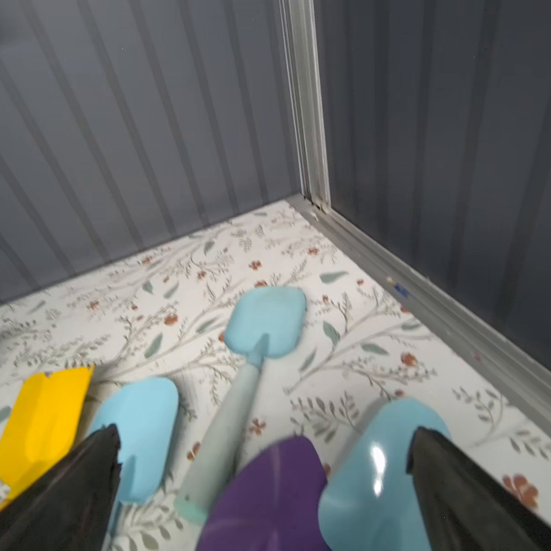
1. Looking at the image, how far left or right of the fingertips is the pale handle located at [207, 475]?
Left 1.6 inches
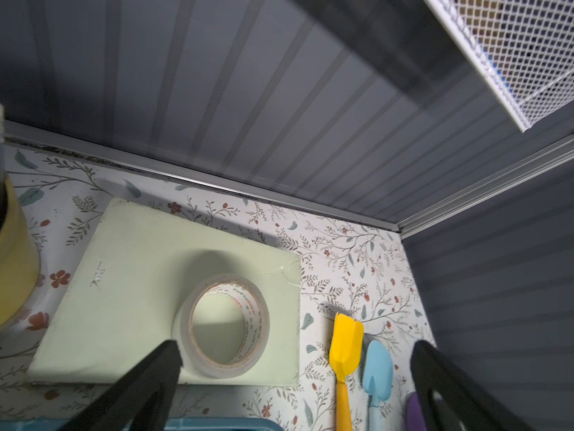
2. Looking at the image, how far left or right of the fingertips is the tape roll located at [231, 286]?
Left 2.9 inches
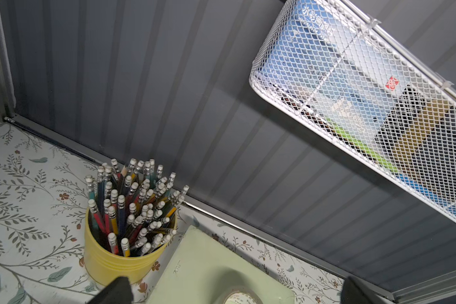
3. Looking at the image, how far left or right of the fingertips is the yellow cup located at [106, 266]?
Left 6.4 inches
